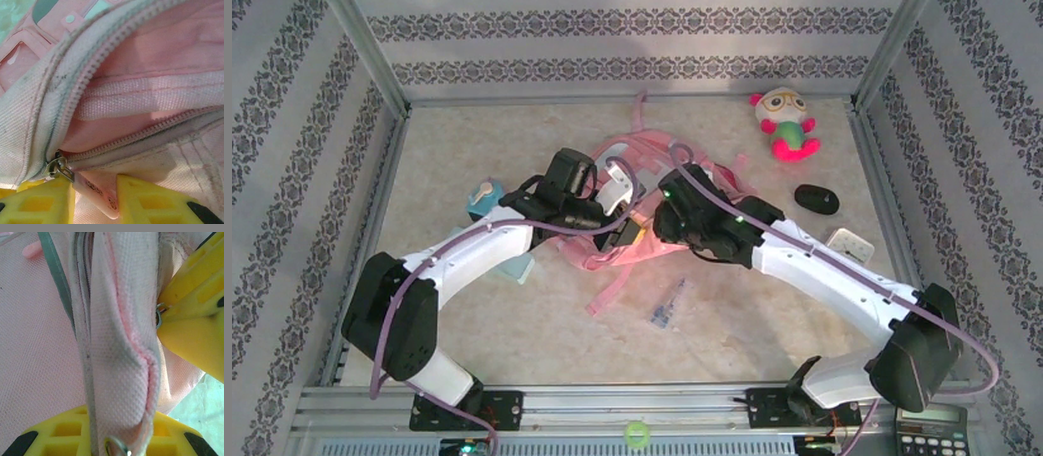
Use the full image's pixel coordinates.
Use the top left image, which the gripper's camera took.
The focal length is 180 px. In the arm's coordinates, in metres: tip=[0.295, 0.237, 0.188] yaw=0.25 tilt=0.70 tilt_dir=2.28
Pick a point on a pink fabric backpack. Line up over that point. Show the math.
Pink fabric backpack: pixel (142, 60)
Going straight down, the gripper lands at: (98, 181)
Gap right in the image ≈ 0.027 m
Gap up in the image ≈ 0.053 m
Image right, in the arm's axes = (cos(yaw), sin(yaw)) = (cos(0.25), sin(0.25)) = (0.969, 0.247)
Image up, in the arm's axes = (-sin(yaw), cos(yaw)) = (-0.247, 0.969)
Move = gap right · image right + gap up · image up = 0.027 · (0.969, 0.247) + 0.053 · (-0.247, 0.969) = (0.013, 0.058) m
New position = tip + move = (0.295, 0.237) + (0.013, 0.058) = (0.308, 0.295) m
Length of the move = √(0.013² + 0.058²) = 0.059 m
Lined up before the move (within 0.02 m)? 0.059 ≥ 0.02, so no
